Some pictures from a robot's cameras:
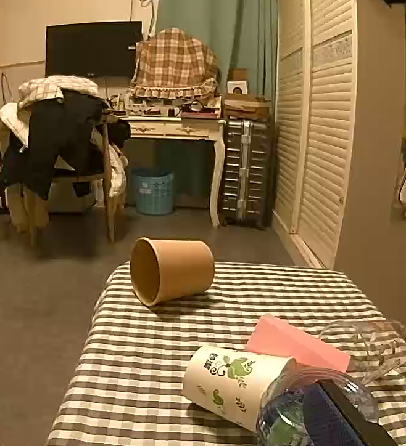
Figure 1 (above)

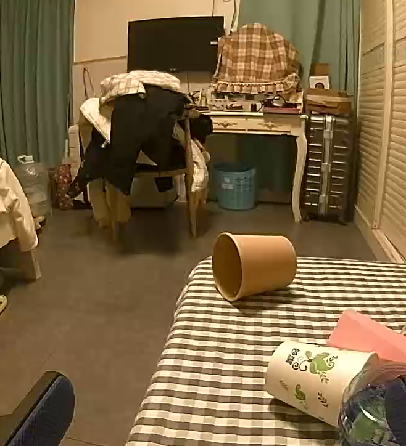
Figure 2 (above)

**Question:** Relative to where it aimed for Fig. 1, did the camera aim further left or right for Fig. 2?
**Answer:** Left

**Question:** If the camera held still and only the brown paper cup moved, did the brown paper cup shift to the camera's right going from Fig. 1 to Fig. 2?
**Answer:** Yes

